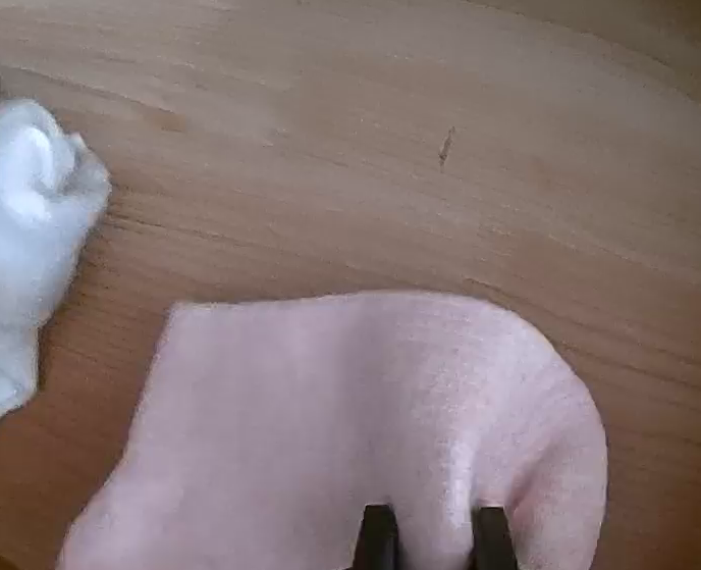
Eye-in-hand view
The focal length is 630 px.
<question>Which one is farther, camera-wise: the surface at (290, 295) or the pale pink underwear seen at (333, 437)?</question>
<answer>surface at (290, 295)</answer>
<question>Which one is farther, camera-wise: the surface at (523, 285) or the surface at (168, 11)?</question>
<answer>surface at (168, 11)</answer>
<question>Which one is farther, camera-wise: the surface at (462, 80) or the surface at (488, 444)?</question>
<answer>surface at (462, 80)</answer>
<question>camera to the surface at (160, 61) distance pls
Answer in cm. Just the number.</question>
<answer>18</answer>
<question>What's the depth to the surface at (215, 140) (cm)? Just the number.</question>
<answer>17</answer>
